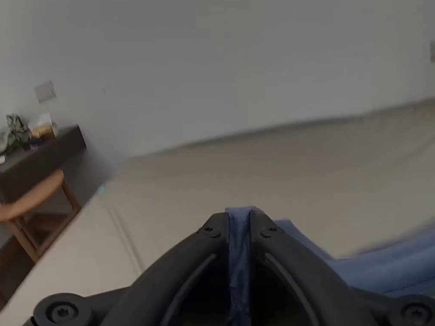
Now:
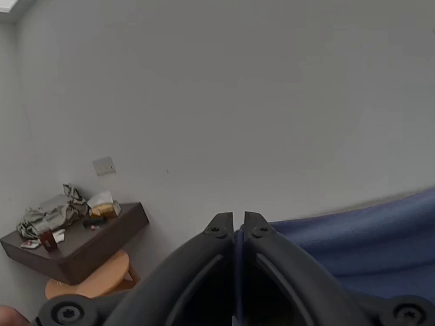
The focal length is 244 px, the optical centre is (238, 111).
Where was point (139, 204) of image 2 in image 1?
[76, 127]
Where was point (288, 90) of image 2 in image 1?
[217, 11]
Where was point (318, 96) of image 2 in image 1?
[244, 18]
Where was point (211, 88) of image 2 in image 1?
[147, 8]
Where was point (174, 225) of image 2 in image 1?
[111, 147]
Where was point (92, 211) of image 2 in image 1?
[32, 134]
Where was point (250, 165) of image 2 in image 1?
[179, 81]
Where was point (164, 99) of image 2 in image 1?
[104, 20]
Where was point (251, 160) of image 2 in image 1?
[180, 76]
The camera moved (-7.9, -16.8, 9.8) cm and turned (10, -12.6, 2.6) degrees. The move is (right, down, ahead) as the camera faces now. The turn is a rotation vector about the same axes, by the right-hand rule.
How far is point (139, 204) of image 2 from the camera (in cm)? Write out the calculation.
Same point in image 1: (76, 127)
Lens distortion: too large to triangulate
Estimated depth ≈ 120.7 cm
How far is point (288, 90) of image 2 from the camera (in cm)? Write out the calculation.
Same point in image 1: (217, 11)
Lens distortion: too large to triangulate
Estimated depth ≈ 94.8 cm
